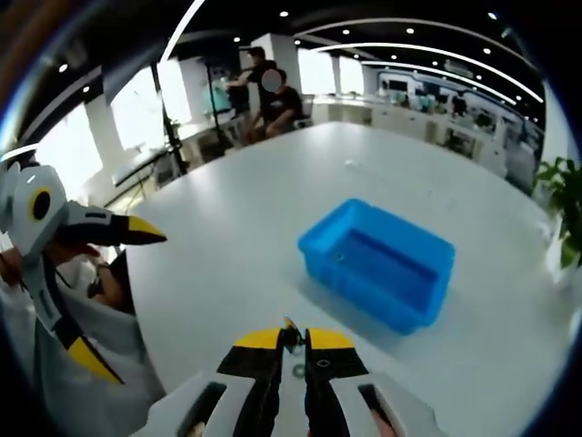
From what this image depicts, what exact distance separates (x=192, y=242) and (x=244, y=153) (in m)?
0.468

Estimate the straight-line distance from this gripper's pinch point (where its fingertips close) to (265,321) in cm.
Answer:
9.3

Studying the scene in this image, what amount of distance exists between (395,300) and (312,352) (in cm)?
11.8

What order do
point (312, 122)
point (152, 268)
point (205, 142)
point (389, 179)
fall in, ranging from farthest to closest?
point (205, 142)
point (312, 122)
point (389, 179)
point (152, 268)

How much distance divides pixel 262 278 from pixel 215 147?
252.6cm

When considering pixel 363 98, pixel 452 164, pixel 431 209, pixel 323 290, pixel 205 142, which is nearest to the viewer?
pixel 323 290

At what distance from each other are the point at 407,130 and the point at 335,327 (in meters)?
2.480

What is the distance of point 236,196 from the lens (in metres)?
0.419

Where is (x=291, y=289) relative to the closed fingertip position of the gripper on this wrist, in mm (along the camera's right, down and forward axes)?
(-6, 9, 105)

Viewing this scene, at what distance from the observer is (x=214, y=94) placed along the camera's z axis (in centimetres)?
133.5

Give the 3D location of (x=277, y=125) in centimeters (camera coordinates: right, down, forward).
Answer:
(-15.2, -104.5, 167.1)

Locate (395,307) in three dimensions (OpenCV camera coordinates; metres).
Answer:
(0.096, 0.071, 0.155)

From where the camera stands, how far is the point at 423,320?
0.427 ft

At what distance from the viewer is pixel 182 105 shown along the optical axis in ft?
8.601

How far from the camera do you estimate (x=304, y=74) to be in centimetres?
338.5

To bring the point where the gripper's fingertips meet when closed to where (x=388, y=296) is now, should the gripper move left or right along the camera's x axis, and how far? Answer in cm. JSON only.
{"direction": "right", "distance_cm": 8.5}

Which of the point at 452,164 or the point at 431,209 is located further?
the point at 452,164

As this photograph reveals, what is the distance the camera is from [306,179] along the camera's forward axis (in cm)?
44.1

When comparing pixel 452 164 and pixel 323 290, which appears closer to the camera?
pixel 323 290

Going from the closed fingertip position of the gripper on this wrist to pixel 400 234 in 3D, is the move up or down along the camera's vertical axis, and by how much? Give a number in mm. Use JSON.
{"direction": "up", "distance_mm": 59}

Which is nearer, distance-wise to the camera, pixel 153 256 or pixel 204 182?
pixel 153 256

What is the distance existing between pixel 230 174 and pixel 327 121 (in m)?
2.627

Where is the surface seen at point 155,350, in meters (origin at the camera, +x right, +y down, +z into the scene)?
(-0.177, 0.153, 0.165)

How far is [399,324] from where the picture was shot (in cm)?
16.1

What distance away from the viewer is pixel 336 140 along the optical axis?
2.205ft

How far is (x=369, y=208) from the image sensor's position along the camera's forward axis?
9.98 inches

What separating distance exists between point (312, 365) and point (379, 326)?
15.6 centimetres
